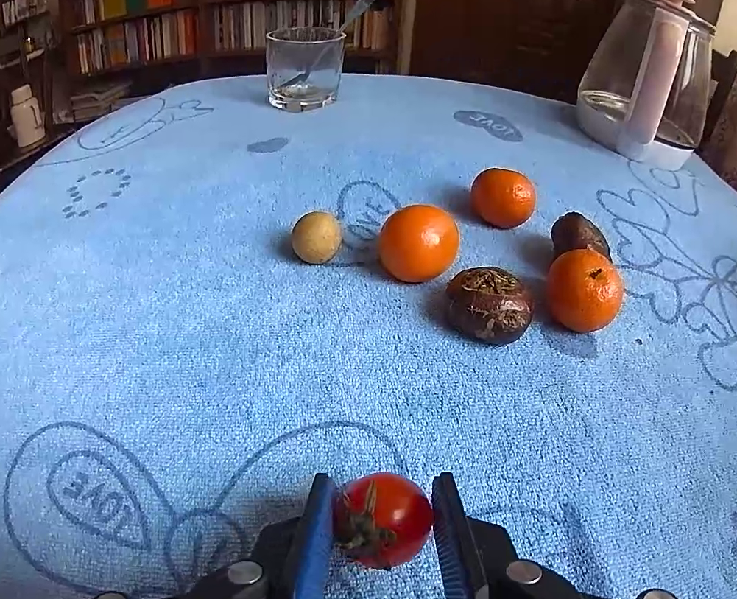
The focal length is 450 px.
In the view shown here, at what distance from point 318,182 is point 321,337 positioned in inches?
5.20

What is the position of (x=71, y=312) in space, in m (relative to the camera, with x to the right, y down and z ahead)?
(-0.144, 0.001, 0.186)

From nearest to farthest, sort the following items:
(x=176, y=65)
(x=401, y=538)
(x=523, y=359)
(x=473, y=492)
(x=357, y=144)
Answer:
(x=401, y=538) < (x=473, y=492) < (x=523, y=359) < (x=357, y=144) < (x=176, y=65)

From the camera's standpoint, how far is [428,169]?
31.0cm

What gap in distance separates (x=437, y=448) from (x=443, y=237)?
0.100m

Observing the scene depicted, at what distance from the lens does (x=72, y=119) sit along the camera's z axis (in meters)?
1.848

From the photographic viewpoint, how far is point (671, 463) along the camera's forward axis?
148 mm

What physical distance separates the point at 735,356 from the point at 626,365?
90 mm

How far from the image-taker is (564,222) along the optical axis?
22.9cm

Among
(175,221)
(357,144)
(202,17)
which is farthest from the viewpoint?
(202,17)

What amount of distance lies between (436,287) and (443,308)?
0.015 meters

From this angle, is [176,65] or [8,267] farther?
[176,65]

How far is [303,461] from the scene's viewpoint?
14.4 centimetres

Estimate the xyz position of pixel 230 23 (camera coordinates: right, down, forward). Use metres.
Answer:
(-0.591, -1.218, 1.638)

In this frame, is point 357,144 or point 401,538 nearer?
point 401,538

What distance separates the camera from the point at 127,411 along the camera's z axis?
5.95 inches

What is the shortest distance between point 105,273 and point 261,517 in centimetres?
15.4

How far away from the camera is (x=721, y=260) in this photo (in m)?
0.275

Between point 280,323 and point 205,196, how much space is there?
12.3cm

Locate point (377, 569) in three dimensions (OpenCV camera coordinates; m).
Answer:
(0.002, 0.079, 0.117)

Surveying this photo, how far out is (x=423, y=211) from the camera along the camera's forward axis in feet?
0.694

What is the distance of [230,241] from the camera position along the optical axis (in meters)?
0.234

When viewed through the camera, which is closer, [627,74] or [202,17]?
[627,74]
